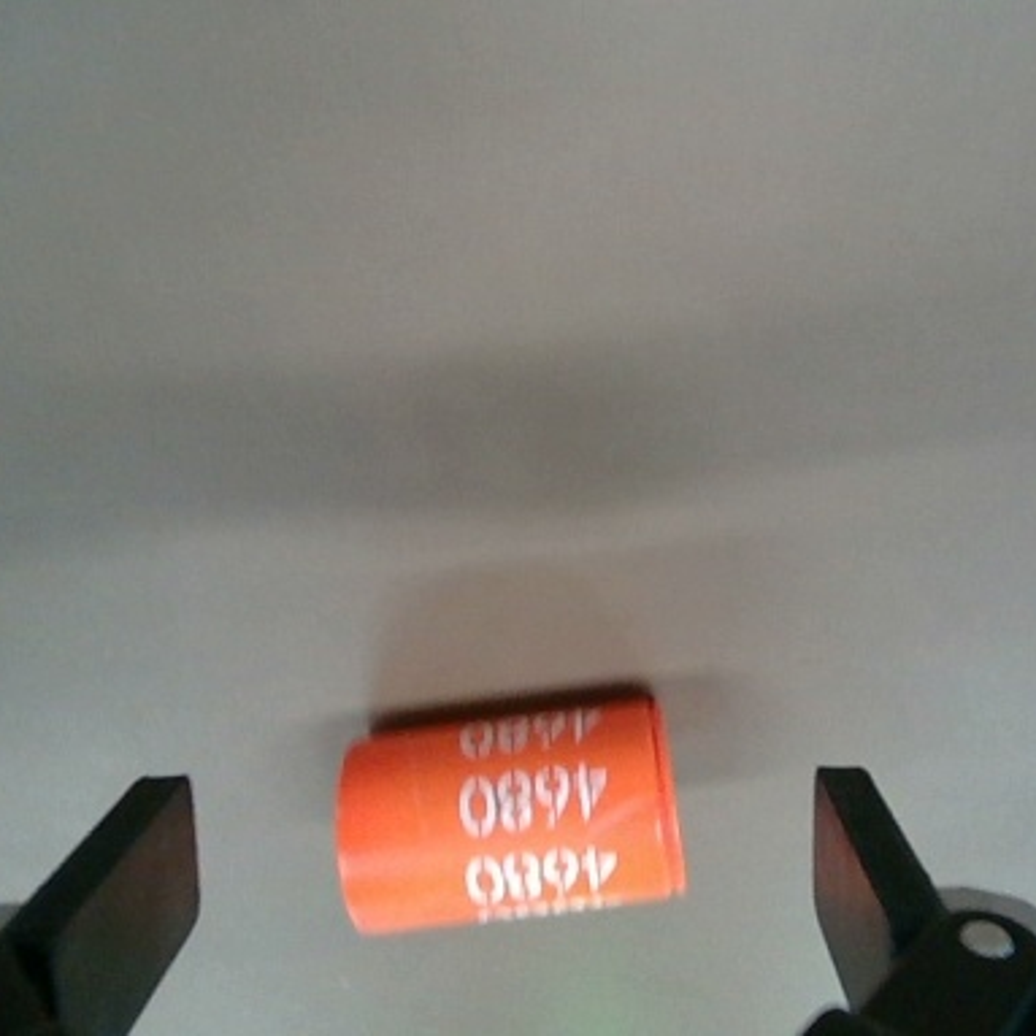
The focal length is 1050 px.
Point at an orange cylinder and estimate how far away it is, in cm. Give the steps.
Position in the image: (512, 815)
Edges: (335, 830), (671, 788)
Apparent size = sqrt((671 - 335)**2 + (830 - 788)**2) = 339 px
Physical size ~ 7.9 cm
Depth = focal length * physical size / apparent size = 1050 * 7.9 / 339 = 24.5 cm
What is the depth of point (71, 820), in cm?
28.8
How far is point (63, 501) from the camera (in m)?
0.225
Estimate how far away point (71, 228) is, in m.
0.190
